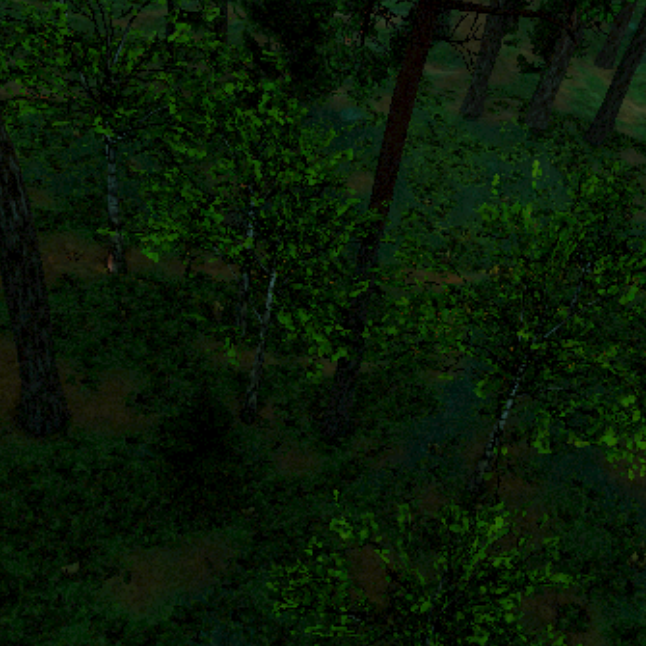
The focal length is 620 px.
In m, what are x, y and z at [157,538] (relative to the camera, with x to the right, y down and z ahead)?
(-3.48, 4.61, 12.63)

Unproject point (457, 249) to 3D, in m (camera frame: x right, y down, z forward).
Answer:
(5.77, -2.85, 26.70)

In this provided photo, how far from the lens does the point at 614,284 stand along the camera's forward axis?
12.4 meters

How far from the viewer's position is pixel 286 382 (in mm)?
18683

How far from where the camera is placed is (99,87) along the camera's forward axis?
18.2m

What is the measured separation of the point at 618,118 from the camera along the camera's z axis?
3691cm

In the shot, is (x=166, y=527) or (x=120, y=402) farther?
(x=120, y=402)

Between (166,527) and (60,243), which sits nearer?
(166,527)

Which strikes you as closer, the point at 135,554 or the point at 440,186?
the point at 135,554

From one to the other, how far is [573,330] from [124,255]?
558 inches

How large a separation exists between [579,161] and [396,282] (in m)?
19.0

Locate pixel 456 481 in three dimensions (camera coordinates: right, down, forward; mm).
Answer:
(3555, 4261, 15722)

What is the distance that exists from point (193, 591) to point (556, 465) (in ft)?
32.9

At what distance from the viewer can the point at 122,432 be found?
15.3 metres

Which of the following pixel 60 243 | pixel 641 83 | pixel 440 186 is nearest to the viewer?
pixel 60 243

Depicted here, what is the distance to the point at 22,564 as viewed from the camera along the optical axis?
38.9 ft

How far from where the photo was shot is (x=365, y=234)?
14390mm

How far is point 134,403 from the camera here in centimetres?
1628

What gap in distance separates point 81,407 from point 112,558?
4774mm

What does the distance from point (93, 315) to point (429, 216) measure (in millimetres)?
14850

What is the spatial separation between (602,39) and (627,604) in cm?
4497

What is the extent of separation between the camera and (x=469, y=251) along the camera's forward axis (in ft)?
87.6

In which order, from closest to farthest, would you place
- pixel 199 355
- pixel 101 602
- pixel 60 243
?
pixel 101 602
pixel 199 355
pixel 60 243
